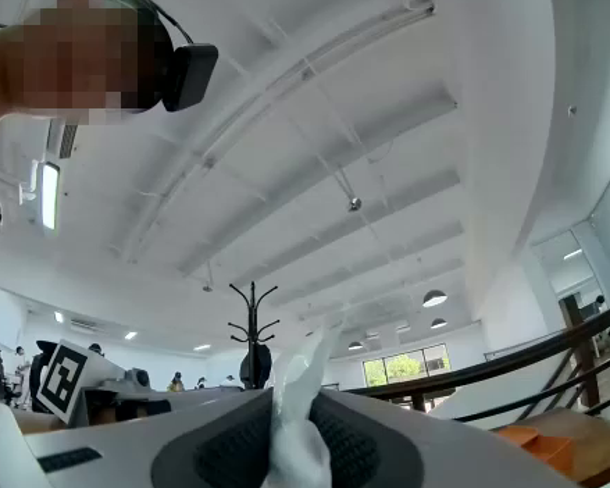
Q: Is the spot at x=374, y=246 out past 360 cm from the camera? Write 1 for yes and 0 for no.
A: 1
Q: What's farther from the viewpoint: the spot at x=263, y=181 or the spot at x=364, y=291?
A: The spot at x=364, y=291
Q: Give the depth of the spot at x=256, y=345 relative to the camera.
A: 123 cm
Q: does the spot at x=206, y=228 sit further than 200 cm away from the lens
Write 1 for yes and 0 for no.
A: 1
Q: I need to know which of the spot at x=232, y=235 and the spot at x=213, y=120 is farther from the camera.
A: The spot at x=232, y=235
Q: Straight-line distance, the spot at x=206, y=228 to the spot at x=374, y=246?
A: 387 cm
